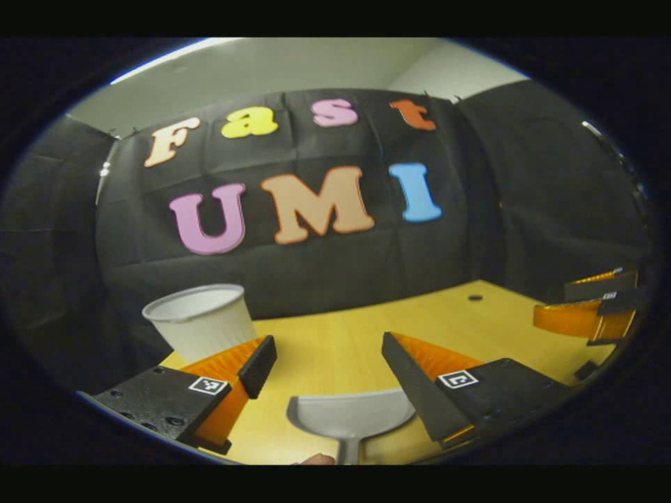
* **relative depth the spot at <437, 198> wrt the spot at <167, 378>:** 681 mm
* **depth at the spot at <426, 374>:** 82 mm
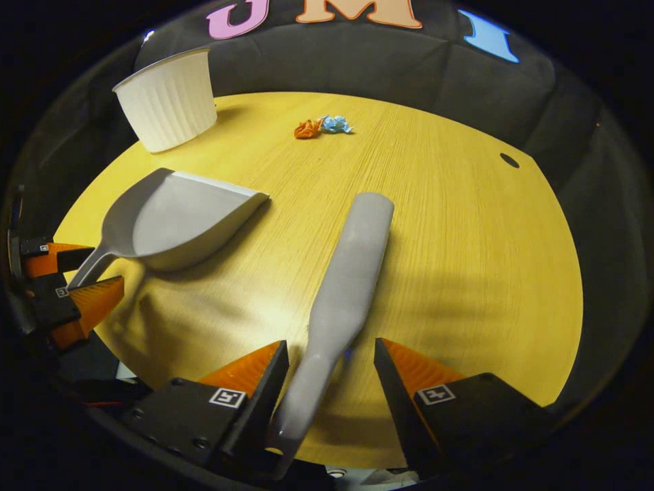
* **depth at the spot at <197, 109>:** 317 mm
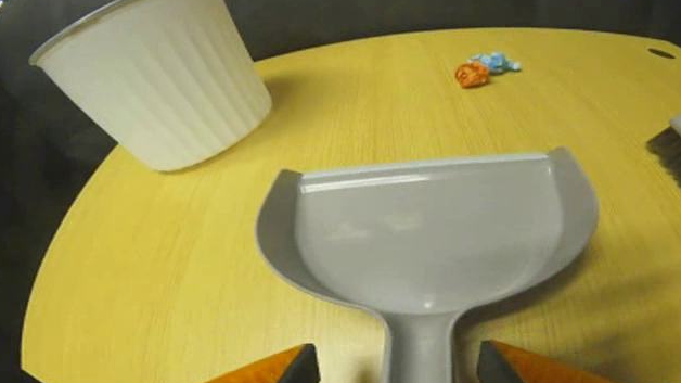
* **depth at the wooden desk at <155, 288>:** 260 mm
